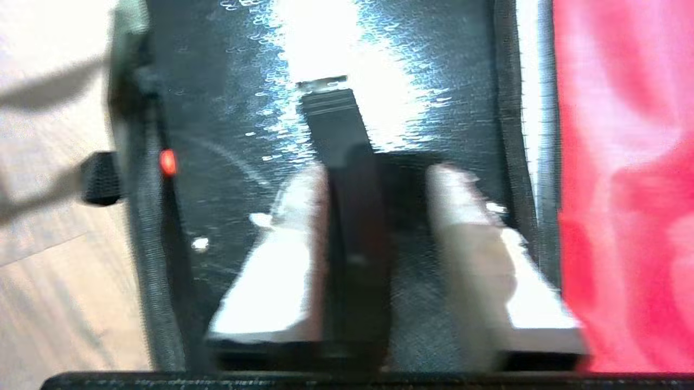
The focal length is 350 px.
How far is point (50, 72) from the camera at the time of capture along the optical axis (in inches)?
12.71

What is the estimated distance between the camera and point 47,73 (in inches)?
12.71

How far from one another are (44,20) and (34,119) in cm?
9.1

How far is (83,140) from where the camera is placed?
327 mm

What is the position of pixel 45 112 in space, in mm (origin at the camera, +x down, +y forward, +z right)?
(-79, 327, -283)

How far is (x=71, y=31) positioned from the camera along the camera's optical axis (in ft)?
1.042

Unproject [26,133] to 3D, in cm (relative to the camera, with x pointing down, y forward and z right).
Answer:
(-6.0, 33.0, -30.4)

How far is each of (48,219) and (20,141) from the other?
7.7cm

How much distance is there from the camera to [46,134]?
0.329m

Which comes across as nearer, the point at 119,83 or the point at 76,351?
the point at 119,83

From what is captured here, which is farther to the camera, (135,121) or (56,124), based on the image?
(56,124)

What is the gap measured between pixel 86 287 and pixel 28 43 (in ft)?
0.768

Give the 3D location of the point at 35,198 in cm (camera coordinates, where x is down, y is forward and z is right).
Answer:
(0.2, 33.6, -30.1)

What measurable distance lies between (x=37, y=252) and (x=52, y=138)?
11.3cm

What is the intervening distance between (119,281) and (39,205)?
0.106 m

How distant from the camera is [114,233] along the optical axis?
1.100ft

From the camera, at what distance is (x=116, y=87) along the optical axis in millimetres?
159

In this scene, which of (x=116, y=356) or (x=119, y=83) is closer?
(x=119, y=83)

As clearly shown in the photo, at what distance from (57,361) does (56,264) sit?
0.332 ft

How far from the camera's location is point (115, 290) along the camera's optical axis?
0.340 metres

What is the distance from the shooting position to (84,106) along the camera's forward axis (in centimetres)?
32.4
